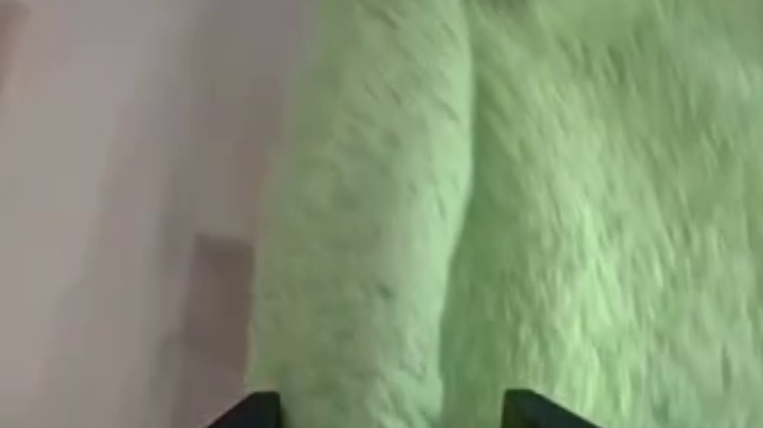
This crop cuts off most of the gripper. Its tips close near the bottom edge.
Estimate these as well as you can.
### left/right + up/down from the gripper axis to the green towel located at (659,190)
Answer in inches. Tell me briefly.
Move 2.2 inches to the right and 0.9 inches up.

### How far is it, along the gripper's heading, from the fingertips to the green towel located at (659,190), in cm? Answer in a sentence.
The green towel located at (659,190) lies ahead of the gripper tips, along the gripper axis, by 4.9 centimeters.

